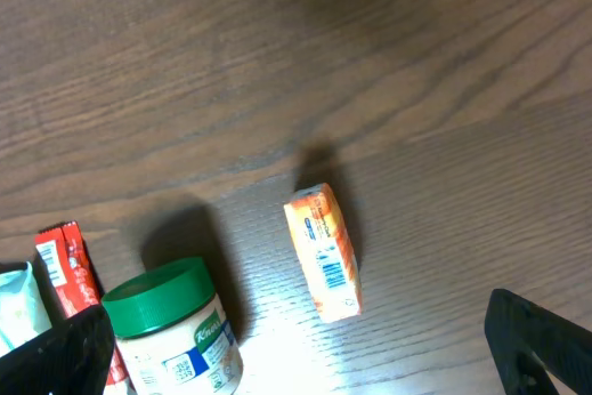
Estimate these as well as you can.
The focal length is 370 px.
The planar move that aligns the end effector with the jar at (177, 344) is six centimetres to the left and nine centimetres down.
Only counting the approach direction, the orange box at (317, 226) is forward of the fingertip plane by eleven centimetres.
Straight-line range from the fingertips to the slim red stick packet at (61, 248): twenty-four centimetres.
Horizontally, the orange box at (317, 226) is offset from the gripper to the right.
Along the tool axis, the jar at (177, 344) sits beyond the tool tip by eight centimetres.
